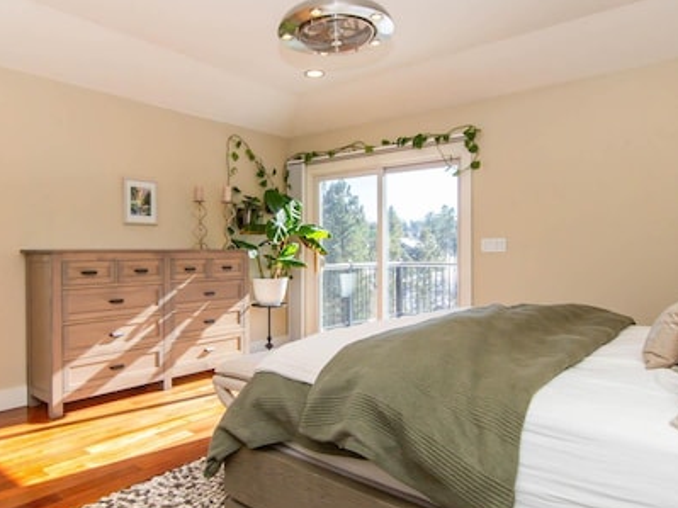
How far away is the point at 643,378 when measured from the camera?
4.85 ft

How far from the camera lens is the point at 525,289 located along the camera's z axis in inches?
154

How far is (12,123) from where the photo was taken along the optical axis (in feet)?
11.2

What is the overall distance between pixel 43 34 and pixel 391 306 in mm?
3433

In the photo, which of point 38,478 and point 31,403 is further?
point 31,403

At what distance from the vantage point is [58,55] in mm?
3467

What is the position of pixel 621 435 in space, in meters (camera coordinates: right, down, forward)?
(0.63, 0.41, 1.11)

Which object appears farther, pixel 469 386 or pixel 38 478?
pixel 38 478

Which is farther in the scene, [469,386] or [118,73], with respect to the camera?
[118,73]

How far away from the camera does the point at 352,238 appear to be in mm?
5120

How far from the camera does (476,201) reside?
13.7 feet

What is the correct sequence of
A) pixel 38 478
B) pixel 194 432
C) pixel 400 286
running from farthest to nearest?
pixel 400 286 → pixel 194 432 → pixel 38 478

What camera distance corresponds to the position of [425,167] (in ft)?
15.0

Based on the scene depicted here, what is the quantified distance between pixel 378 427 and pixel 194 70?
3.59 metres

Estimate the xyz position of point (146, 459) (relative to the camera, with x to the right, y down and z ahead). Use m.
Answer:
(-0.99, 1.06, 2.46)

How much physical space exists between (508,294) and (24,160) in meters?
3.67

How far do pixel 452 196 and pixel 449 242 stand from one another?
15.4 inches

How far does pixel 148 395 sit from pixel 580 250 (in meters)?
3.33

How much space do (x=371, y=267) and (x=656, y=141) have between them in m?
2.50

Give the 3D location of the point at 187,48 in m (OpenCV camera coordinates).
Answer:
(-1.11, -1.49, 3.77)

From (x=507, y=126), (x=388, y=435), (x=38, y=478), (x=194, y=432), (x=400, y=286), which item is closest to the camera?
(x=388, y=435)

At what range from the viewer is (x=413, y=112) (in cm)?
451

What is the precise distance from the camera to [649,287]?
3.42m
